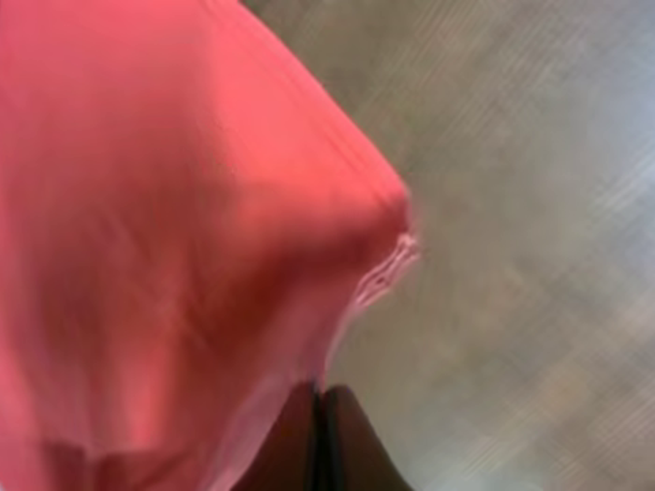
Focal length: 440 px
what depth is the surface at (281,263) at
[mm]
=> In this image, the depth of the surface at (281,263) is roughly 261 mm.
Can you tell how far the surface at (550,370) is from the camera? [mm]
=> The surface at (550,370) has a depth from the camera of 220 mm.
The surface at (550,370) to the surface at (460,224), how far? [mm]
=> Straight-line distance, the surface at (550,370) to the surface at (460,224): 85 mm.
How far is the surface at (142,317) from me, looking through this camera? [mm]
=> Measured from the camera, the surface at (142,317) is 312 mm away.
